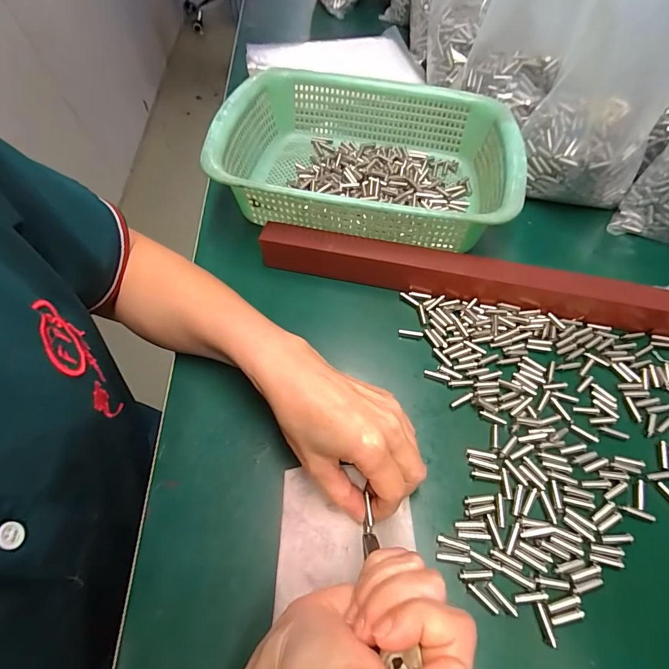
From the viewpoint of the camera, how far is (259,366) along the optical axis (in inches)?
10.03

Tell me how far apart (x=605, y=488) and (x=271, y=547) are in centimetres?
23.5

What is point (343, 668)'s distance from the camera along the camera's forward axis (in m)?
0.151

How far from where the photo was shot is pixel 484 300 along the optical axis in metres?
0.356

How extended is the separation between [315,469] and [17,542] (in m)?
0.139

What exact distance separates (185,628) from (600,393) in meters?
0.336

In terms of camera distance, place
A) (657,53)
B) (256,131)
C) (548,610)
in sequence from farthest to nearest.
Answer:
1. (256,131)
2. (657,53)
3. (548,610)

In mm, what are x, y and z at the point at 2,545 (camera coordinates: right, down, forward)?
(-127, 81, 161)

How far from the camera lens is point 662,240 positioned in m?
0.401

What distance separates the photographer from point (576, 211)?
1.416ft

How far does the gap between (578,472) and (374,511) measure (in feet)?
0.503

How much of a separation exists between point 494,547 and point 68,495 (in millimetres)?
244

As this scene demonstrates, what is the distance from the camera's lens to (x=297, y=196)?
1.082 feet

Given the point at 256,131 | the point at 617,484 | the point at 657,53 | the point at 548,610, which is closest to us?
the point at 548,610

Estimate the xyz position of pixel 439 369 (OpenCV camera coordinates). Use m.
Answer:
(0.089, 0.029, 0.321)

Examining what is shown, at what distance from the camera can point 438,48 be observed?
530mm

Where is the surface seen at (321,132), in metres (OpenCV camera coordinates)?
(-0.014, -0.256, 0.487)

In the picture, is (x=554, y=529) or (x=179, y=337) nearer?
(x=554, y=529)

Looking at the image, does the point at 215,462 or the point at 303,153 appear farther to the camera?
the point at 303,153

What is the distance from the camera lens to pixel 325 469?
0.798ft

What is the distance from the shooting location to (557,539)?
25.0 centimetres

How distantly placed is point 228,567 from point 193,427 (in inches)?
3.88

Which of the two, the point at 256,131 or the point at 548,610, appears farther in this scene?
the point at 256,131
